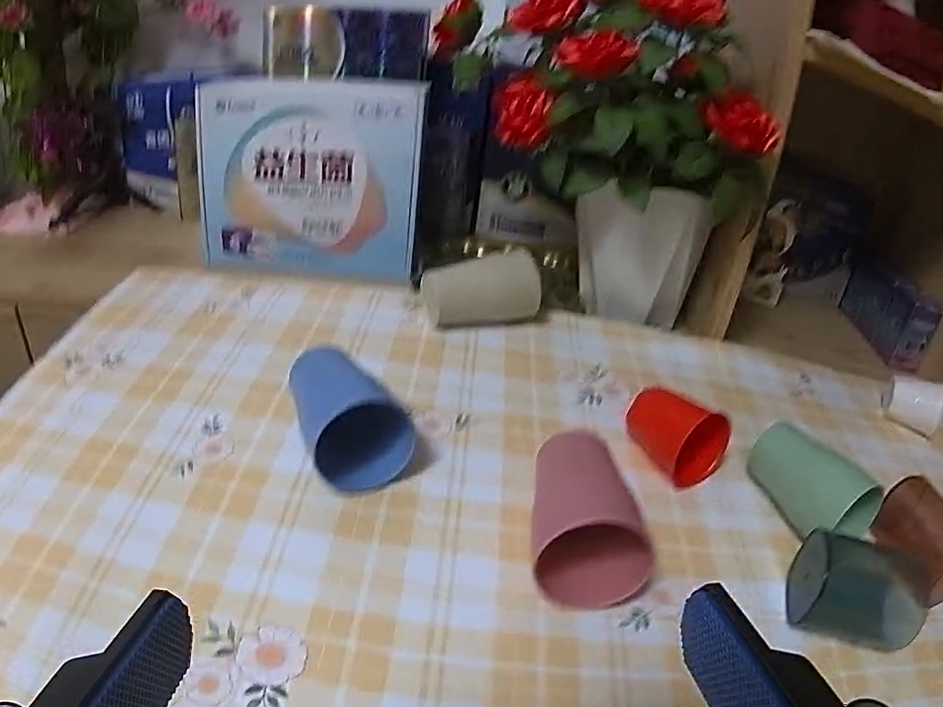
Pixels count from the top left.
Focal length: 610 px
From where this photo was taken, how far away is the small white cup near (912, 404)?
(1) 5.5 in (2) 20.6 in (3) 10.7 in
2
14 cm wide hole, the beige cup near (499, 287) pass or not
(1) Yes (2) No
1
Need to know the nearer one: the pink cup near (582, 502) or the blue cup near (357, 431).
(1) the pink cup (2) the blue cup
1
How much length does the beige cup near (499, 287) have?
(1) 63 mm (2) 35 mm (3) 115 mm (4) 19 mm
3
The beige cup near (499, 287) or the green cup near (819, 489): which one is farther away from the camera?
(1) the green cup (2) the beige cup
2
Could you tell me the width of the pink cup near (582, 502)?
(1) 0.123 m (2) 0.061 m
2
